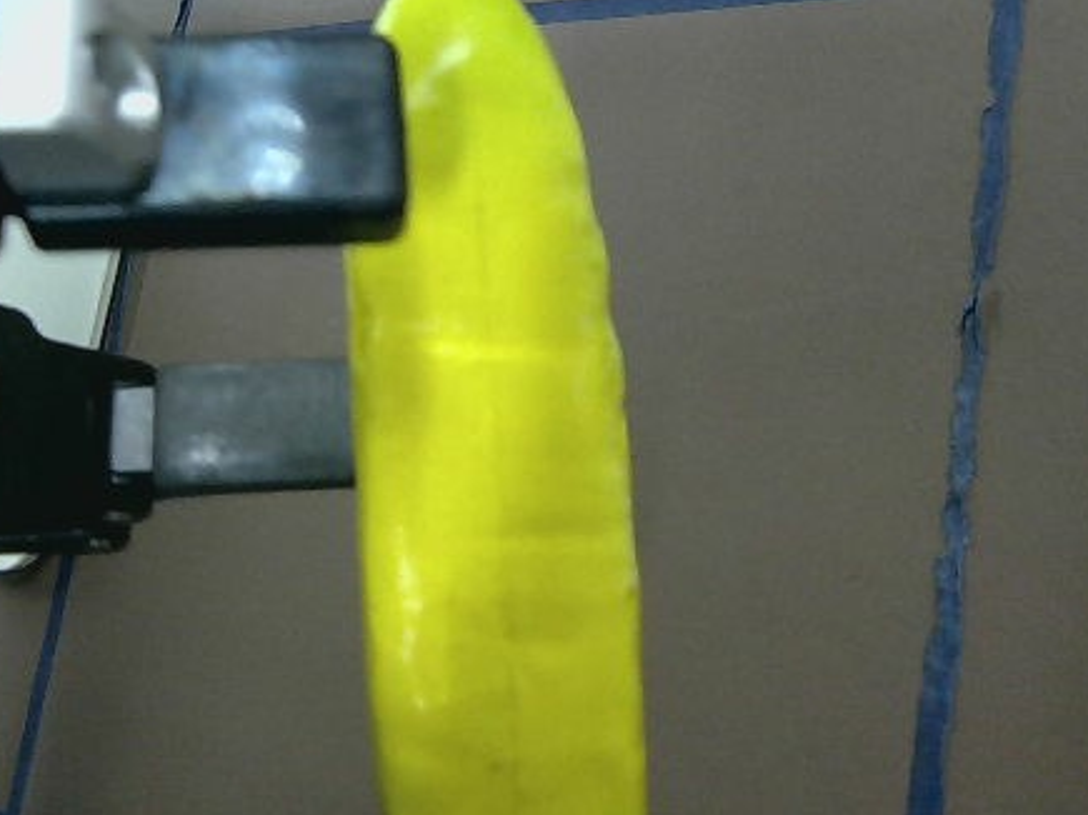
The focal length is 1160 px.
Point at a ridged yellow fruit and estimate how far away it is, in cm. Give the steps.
Position in the image: (488, 376)
Edge pixels: (356, 417), (620, 400)
Span in the image = √((620 - 356)² + (417 - 400)²) = 265 px
True span ≈ 3.2 cm
Depth = focal length × true span / span in the image = 1160 × 3.2 / 265 = 14.0 cm
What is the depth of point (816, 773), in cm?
35.6
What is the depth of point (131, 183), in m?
0.13
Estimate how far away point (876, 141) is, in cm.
38.9
